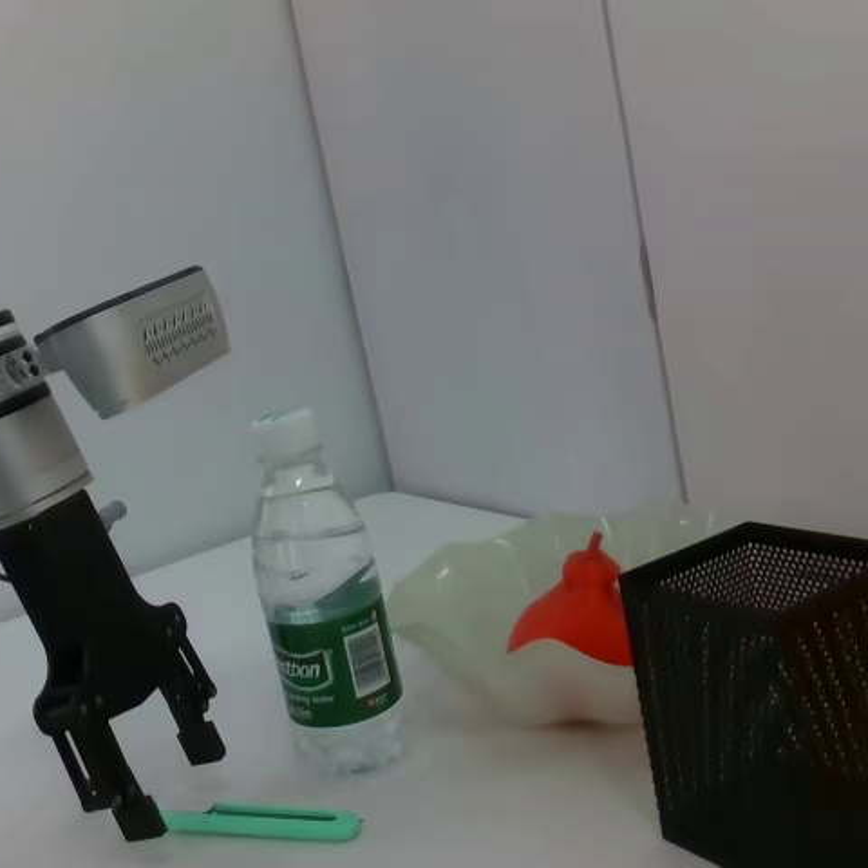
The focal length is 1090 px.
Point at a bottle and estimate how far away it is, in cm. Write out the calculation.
Position in the image: (326, 617)
Opposite edges: (278, 415), (363, 770)
Size in the image = √((363 - 278)² + (770 - 415)²) = 365 px
True size ≈ 17.7 cm
Distance from the camera = focal length · true size / size in the image = 1090 · 17.7 / 365 = 52.9 cm
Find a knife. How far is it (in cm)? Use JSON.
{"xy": [263, 823], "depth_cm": 49.8}
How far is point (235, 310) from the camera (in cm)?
100.9
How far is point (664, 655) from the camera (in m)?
0.400
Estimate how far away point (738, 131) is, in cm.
60.6
